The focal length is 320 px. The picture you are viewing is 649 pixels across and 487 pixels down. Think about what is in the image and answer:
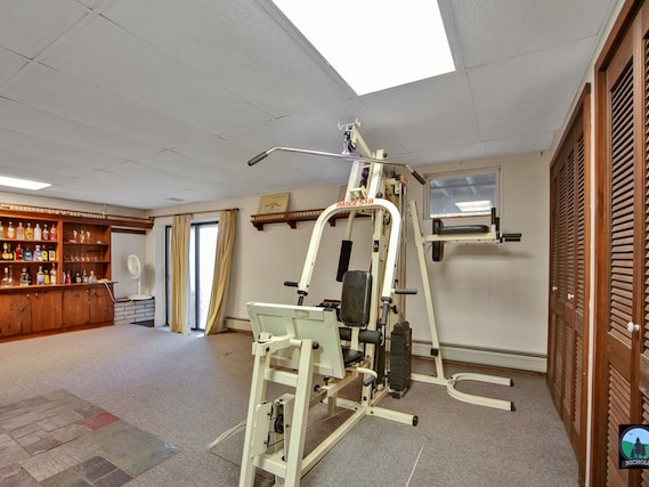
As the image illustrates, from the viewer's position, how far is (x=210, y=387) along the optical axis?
3227 millimetres

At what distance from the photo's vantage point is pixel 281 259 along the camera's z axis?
524 centimetres

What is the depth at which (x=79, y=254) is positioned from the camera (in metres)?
5.98

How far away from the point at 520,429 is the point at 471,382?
88 cm

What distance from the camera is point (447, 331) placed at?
154 inches

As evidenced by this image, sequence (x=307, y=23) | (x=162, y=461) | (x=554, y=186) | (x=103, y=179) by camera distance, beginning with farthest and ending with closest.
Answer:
(x=103, y=179) → (x=554, y=186) → (x=162, y=461) → (x=307, y=23)

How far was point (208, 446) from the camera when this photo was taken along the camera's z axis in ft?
7.24

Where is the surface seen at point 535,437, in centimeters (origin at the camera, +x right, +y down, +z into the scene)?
(150, 138, 238)

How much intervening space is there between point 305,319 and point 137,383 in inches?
98.8

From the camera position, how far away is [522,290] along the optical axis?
3590 mm

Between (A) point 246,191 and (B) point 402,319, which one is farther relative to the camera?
(A) point 246,191

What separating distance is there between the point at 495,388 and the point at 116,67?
3.99 m

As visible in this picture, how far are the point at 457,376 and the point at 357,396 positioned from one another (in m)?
1.05

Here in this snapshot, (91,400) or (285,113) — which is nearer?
(285,113)

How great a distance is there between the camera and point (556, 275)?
3.02 m

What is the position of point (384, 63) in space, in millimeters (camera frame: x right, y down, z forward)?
(336, -1013, 1839)

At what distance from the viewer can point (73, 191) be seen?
4.95 meters

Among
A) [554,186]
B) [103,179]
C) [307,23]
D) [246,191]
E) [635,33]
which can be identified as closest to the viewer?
[635,33]

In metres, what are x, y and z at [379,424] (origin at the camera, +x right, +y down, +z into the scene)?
(0.42, 1.41, 2.54)

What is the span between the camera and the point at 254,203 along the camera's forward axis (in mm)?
5525

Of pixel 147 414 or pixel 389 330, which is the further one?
pixel 389 330

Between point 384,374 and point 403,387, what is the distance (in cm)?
19

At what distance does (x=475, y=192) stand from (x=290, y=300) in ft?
9.78
